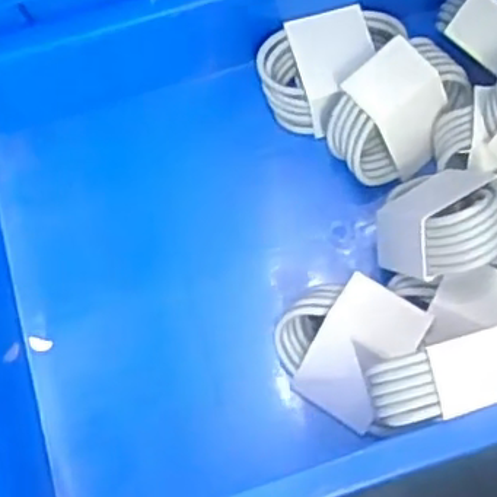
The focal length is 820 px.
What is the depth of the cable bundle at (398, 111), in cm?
35.1
